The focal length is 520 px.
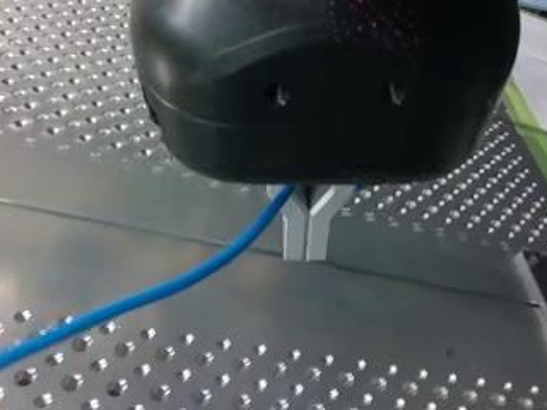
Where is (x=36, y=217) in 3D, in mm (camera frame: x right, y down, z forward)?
(-132, 7, 290)

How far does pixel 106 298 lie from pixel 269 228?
0.387ft

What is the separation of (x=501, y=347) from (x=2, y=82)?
0.378 meters

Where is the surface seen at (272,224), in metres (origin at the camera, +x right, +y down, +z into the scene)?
(-0.001, 0.013, 0.348)

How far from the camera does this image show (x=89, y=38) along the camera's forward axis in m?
0.431

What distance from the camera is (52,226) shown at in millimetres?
289

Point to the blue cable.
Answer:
(154, 296)

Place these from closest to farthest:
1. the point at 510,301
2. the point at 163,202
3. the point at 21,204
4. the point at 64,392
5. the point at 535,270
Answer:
the point at 64,392 → the point at 21,204 → the point at 163,202 → the point at 510,301 → the point at 535,270

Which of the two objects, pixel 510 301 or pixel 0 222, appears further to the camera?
pixel 510 301

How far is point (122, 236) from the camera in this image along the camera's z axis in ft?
0.985

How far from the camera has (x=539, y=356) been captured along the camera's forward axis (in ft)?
1.132

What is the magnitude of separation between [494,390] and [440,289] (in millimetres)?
73

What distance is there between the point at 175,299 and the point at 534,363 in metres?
0.237

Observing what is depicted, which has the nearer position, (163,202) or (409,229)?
(163,202)

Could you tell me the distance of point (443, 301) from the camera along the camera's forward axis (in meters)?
0.351

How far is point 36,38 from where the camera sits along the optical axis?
405mm

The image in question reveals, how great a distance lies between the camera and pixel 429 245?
0.388 m

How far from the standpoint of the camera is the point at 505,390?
1.032 ft
